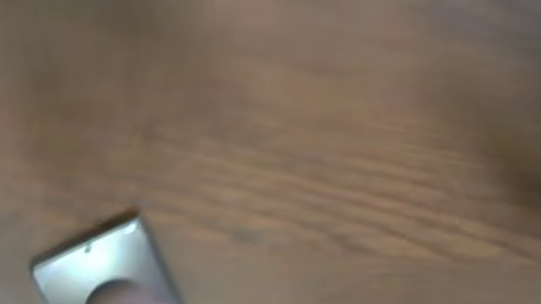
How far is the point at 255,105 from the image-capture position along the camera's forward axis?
391 millimetres

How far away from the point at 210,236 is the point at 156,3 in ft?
0.559

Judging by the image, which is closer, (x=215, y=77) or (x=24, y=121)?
(x=24, y=121)

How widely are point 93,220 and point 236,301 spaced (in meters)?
0.114

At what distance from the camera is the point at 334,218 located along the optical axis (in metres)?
0.400

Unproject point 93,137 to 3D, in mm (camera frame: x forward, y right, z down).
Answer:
(337, -119, -10)

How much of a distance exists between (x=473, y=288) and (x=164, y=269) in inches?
10.35

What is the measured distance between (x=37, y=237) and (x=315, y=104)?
22.7 cm

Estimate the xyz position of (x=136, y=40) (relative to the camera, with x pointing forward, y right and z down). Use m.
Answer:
(0.363, -0.095, -0.078)

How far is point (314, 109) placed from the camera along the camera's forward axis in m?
0.411

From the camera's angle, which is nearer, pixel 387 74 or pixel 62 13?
pixel 62 13

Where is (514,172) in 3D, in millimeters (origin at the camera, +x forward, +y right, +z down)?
(483, 212, 20)

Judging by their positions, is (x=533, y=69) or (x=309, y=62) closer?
(x=309, y=62)

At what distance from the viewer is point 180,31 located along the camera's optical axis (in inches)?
14.90

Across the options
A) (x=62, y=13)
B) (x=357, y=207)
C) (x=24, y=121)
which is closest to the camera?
(x=24, y=121)

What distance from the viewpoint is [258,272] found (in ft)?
1.200

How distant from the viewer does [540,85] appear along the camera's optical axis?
517mm

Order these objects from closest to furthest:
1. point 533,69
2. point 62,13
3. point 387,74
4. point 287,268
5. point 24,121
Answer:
point 24,121 → point 62,13 → point 287,268 → point 387,74 → point 533,69

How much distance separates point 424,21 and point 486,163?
133 millimetres

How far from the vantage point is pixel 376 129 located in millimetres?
432

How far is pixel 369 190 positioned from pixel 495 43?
196 millimetres

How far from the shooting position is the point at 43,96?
0.329m

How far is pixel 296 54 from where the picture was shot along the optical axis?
41.5 cm
